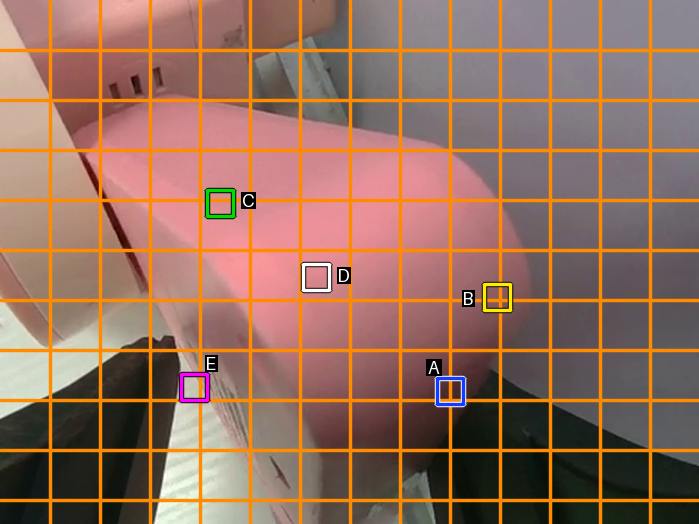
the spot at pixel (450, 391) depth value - 8 cm
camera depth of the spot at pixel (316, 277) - 7 cm
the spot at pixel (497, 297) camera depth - 8 cm
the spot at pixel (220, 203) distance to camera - 8 cm
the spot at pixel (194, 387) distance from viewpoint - 20 cm
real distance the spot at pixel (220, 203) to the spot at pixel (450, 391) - 4 cm
